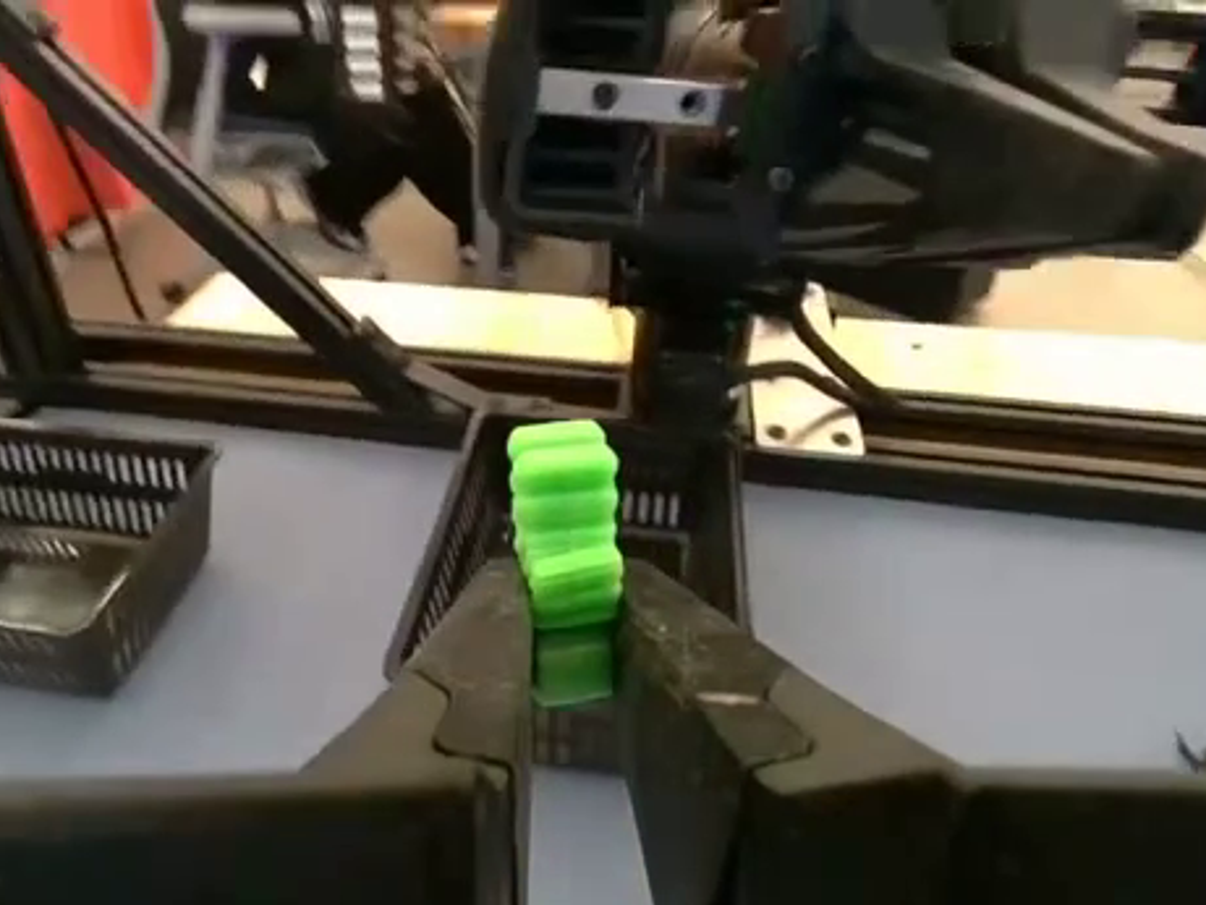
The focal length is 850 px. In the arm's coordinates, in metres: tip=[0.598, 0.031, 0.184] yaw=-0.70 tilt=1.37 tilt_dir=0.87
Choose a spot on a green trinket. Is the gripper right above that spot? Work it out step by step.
Green trinket: pixel (563, 534)
Spot straight below the gripper: (566, 614)
Offset right in the image ≈ 0.000 m
Offset up in the image ≈ -0.003 m
Image right, in the arm's axes = (cos(yaw), sin(yaw)) = (cos(-0.70), sin(-0.70)) = (0.765, -0.644)
Image up, in the arm's axes = (-sin(yaw), cos(yaw)) = (0.644, 0.765)
Move = offset right * image right + offset up * image up = 0.000 * (0.765, -0.644) + (-0.003) * (0.644, 0.765) = (-0.002, -0.002) m
Goal = tip + move = (0.598, 0.031) + (-0.002, -0.002) = (0.596, 0.029) m
Length of the move = sqrt((-0.002)^2 + (-0.002)^2) = 0.003 m
Lined up (within 0.02 m)? 0.003 < 0.02, so yes
